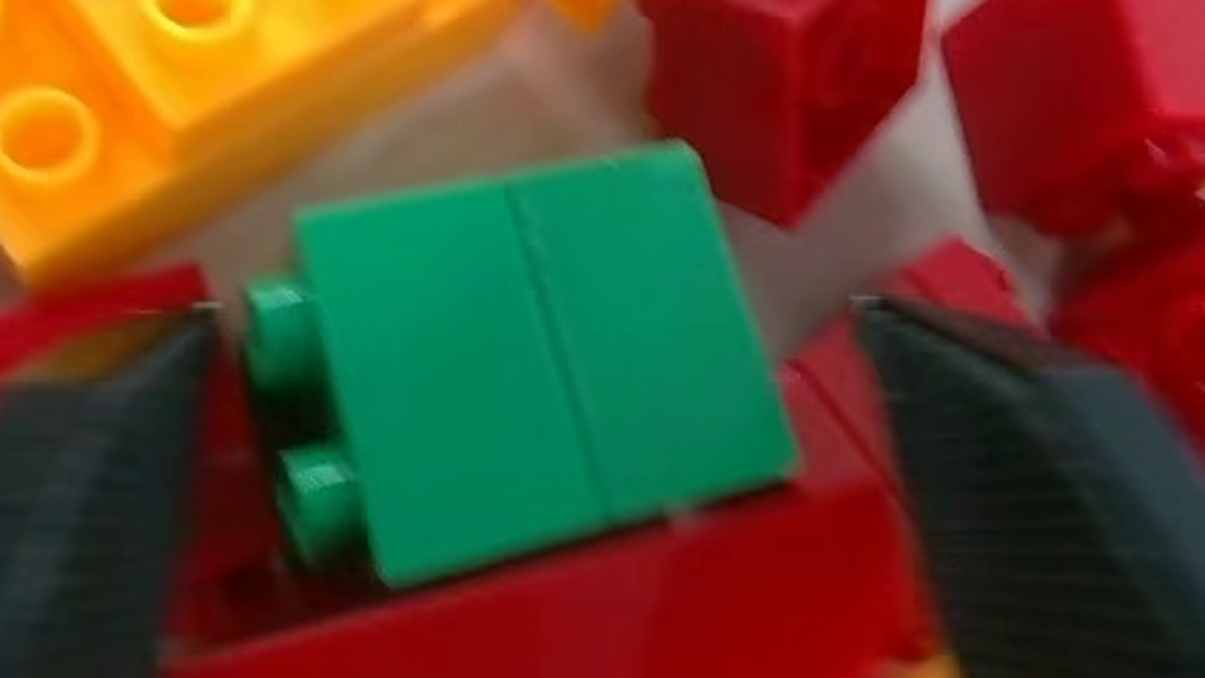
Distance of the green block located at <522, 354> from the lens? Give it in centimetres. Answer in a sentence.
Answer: From the lens, the green block located at <522, 354> is about 10 cm away.
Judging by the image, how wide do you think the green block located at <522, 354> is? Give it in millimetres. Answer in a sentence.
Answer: The green block located at <522, 354> is roughly 40 mm across.
